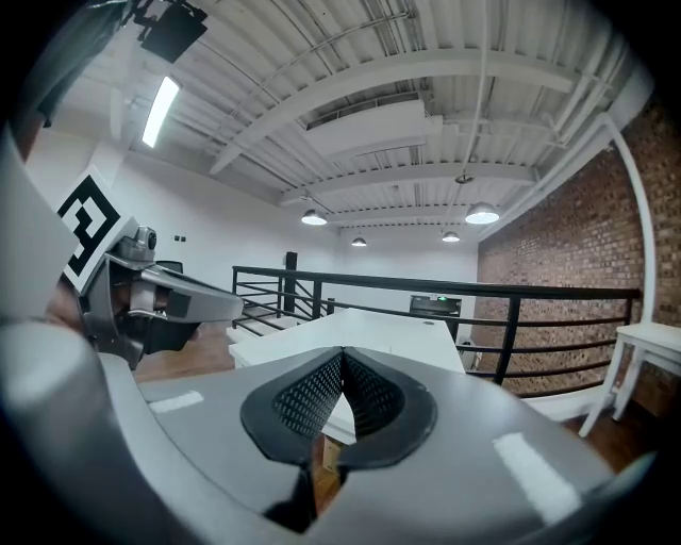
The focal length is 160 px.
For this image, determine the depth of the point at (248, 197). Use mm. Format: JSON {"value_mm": 3430}
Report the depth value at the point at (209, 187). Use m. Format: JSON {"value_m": 2.573}
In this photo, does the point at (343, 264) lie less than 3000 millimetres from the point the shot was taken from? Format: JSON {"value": false}
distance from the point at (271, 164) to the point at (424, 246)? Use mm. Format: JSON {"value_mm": 5555}
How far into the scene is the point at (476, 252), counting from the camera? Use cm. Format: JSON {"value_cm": 482.4}
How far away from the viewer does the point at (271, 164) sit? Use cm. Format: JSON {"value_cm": 292.6}
